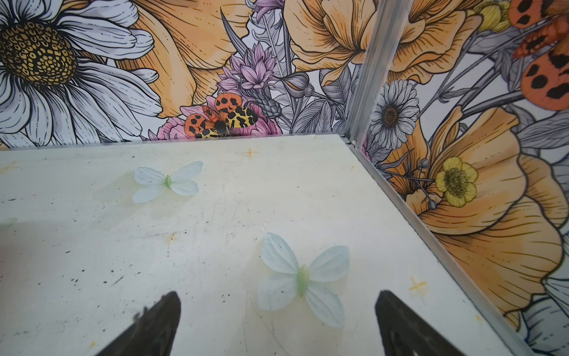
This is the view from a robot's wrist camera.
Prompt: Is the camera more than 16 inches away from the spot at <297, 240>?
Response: no

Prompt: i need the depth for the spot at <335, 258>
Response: 23.0 centimeters

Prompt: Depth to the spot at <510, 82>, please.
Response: 21.1 centimeters

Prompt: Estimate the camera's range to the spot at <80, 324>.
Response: 17.3 centimeters

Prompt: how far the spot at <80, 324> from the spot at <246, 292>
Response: 14.3 centimeters

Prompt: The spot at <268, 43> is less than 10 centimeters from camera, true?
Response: no

